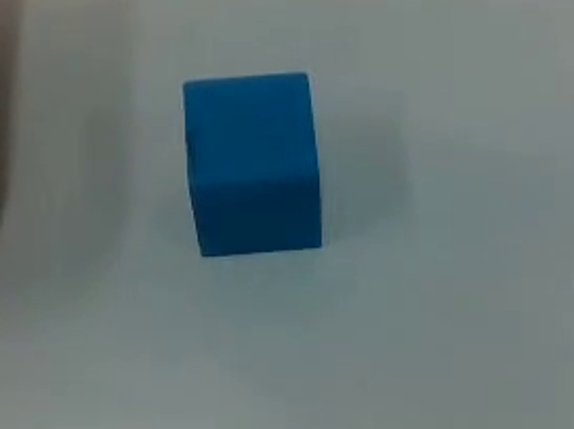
required jaw opening for the blue cube (centimeters): 4.8
